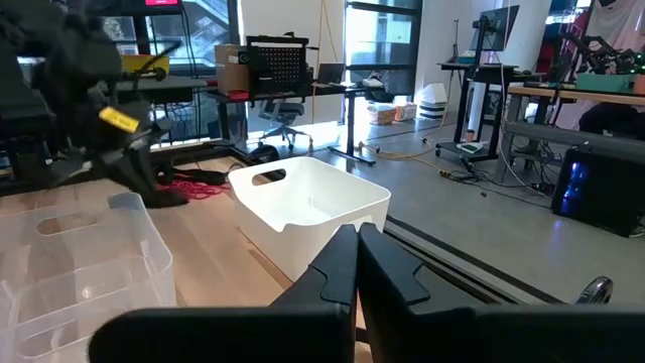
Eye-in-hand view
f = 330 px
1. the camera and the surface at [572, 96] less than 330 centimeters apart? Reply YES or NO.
YES
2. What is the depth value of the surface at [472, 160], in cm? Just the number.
338.2
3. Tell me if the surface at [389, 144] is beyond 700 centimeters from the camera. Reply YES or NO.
NO
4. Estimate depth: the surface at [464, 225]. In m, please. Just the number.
2.292
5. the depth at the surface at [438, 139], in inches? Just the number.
174.7
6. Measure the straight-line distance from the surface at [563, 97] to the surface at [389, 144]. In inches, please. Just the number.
79.2
